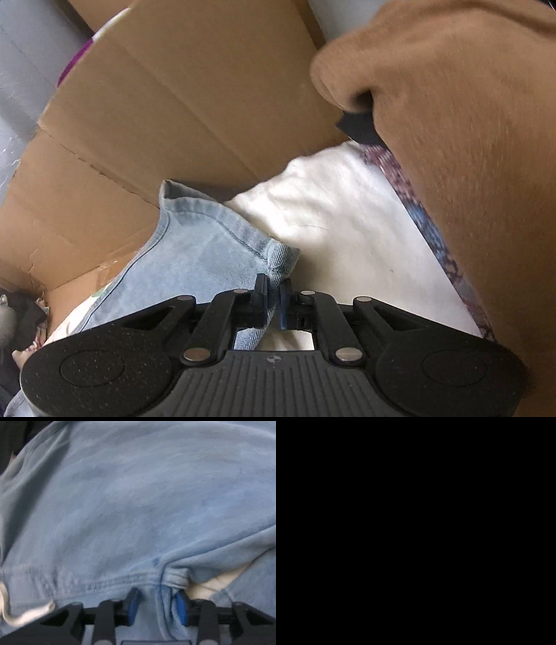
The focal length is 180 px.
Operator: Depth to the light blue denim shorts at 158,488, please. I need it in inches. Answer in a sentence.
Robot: That's 5.7 inches.
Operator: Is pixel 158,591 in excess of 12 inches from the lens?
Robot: no
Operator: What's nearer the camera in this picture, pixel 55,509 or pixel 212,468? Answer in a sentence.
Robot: The closer one is pixel 212,468.
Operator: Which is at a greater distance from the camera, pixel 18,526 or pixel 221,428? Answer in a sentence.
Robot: Pixel 18,526 is deeper.
